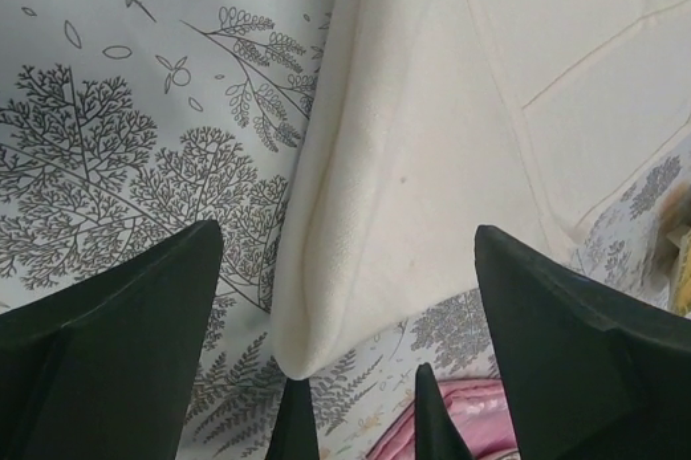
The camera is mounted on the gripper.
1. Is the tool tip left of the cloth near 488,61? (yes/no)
yes
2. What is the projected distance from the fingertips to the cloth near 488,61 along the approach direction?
Close to 4 in.
